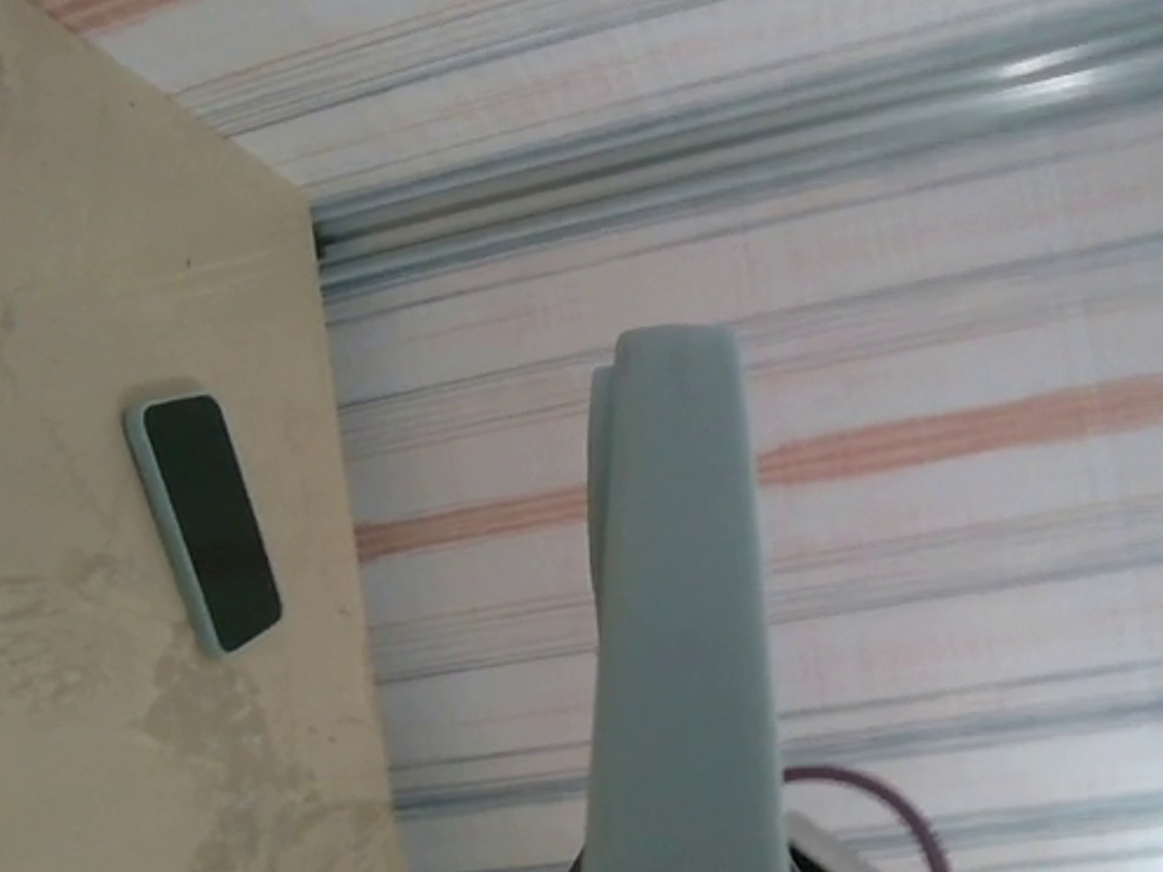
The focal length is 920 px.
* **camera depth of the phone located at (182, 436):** 518 mm
